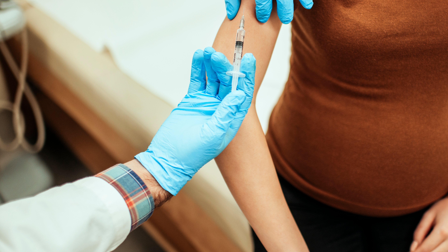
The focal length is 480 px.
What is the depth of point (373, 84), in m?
0.599
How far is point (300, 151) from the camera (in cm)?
66.3
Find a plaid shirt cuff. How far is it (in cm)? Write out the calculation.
Position in the image: (130, 192)
Edges: (113, 166), (148, 218)
Size in the image = sqrt((148 - 113)^2 + (218 - 166)^2) = 63 px
Physical size: about 7.2 cm
Distance = focal length * physical size / size in the image = 480 * 7.2 / 63 = 54.9 cm
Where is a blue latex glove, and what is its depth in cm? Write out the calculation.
Position in the image: (198, 125)
Edges: (158, 181), (249, 54)
Size in the image = sqrt((249 - 158)^2 + (181 - 54)^2) = 156 px
Physical size: about 17.8 cm
Distance = focal length * physical size / size in the image = 480 * 17.8 / 156 = 54.8 cm
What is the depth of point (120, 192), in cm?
55.0
